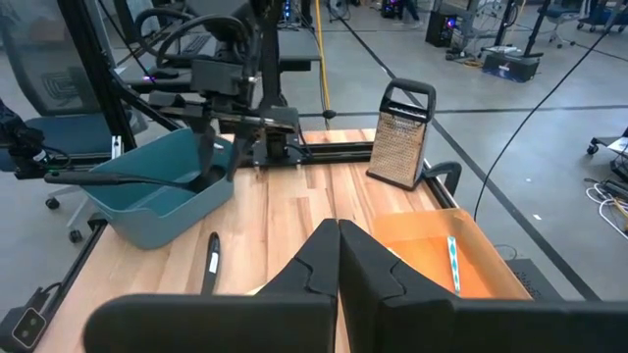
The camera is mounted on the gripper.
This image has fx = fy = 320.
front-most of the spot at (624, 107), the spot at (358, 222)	The spot at (358, 222)
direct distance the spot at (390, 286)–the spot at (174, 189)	0.74 metres
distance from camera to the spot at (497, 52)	3.97 metres
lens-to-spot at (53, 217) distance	1.86 metres
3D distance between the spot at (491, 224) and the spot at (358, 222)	1.59 metres
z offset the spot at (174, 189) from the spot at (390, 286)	0.66 metres
